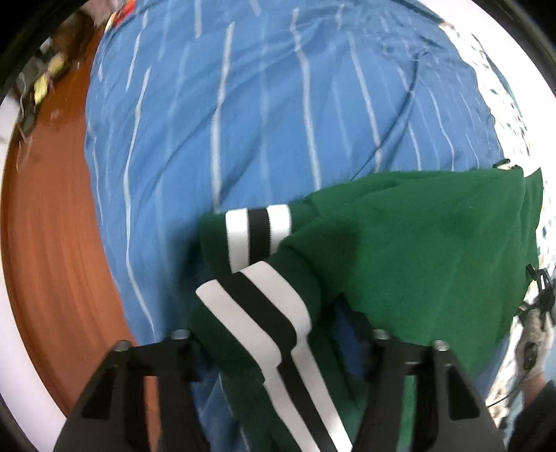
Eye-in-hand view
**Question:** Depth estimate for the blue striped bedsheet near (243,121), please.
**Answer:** 13.4 centimetres

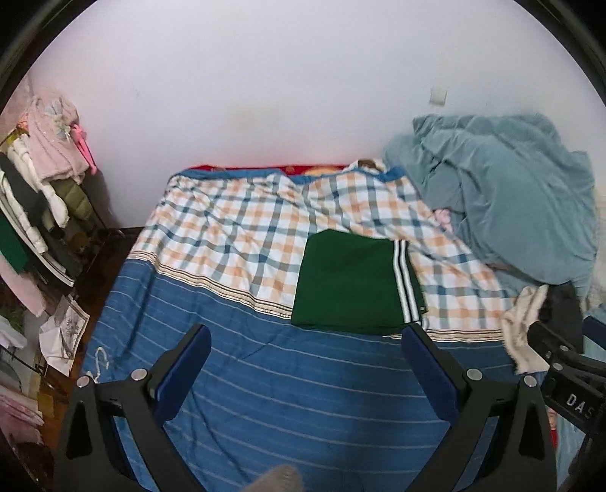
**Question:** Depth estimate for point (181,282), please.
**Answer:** 66.4 centimetres

